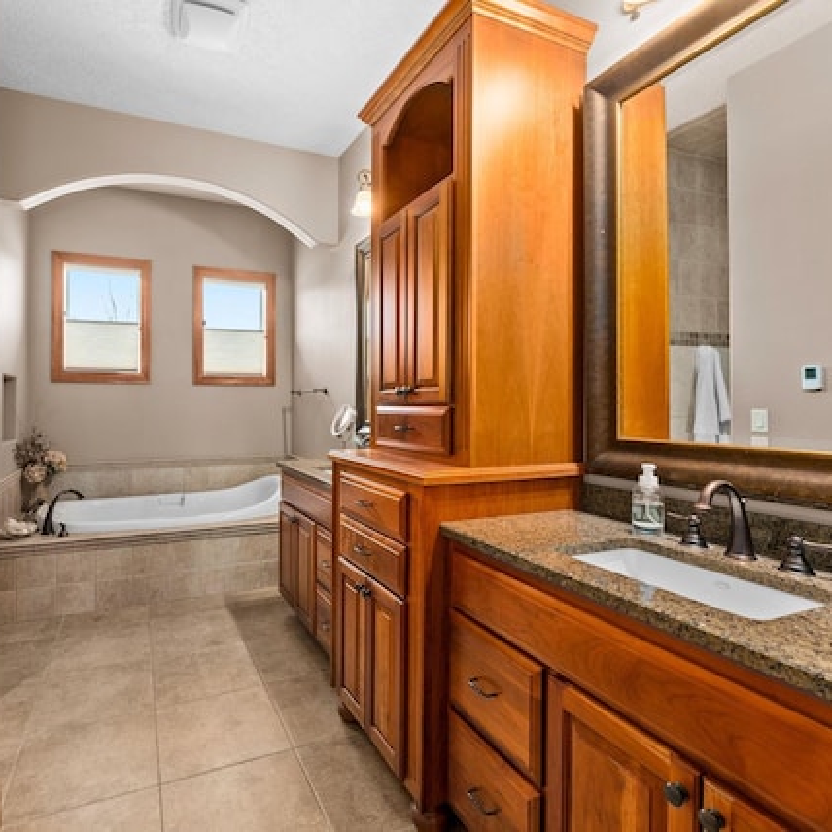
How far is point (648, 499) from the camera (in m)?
1.372
